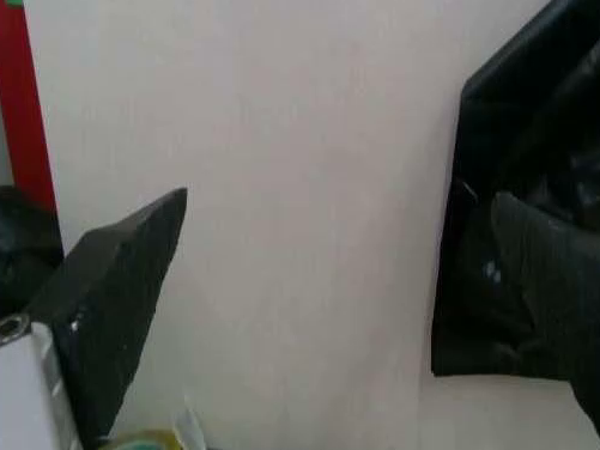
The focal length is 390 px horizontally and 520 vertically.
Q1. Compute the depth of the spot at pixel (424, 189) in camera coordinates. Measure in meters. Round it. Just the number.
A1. 0.42

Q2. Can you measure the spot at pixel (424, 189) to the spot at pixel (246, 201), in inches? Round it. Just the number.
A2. 8

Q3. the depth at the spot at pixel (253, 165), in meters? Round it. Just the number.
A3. 0.43

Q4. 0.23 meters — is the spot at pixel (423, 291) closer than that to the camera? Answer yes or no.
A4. no

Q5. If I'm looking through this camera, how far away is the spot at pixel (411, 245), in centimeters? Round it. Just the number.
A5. 44

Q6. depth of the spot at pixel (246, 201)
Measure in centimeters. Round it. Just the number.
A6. 44

